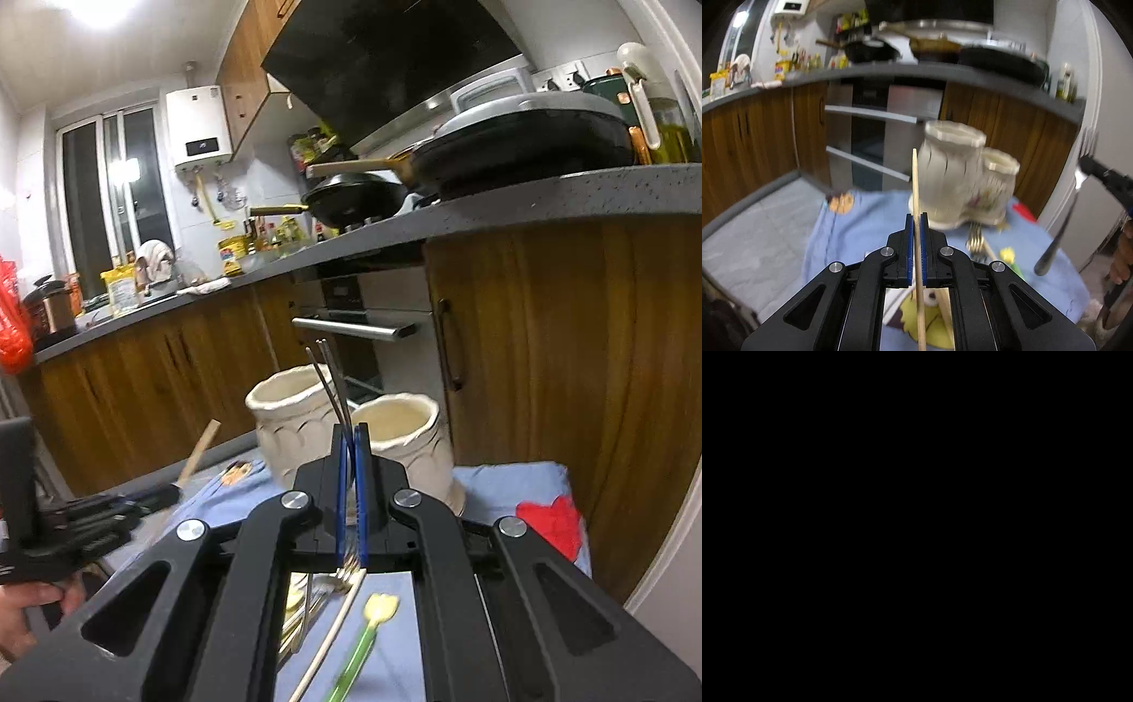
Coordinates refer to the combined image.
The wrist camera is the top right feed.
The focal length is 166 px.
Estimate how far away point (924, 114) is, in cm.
51.9
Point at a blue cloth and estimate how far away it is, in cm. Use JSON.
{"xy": [852, 235], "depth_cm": 21.5}
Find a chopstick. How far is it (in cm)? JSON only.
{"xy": [915, 186], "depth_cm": 15.8}
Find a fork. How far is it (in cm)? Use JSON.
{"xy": [975, 238], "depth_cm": 24.8}
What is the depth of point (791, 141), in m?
0.951
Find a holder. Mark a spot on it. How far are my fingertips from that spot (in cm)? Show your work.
Where the fingertips would meet: at (917, 221), depth ≈ 13.1 cm
Holder: at (952, 175), depth ≈ 20.0 cm
Ahead = object depth − fingertip depth = 20.0 − 13.1 = 6.9 cm
Right of the fingertips ≈ 4.3 cm
Down from the fingertips ≈ -3.8 cm
Distance = √(ahead² + right² + down²) = √(6.9² + 4.3² + (-3.8)²) = 9.0 cm
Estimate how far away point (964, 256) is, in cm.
7.4
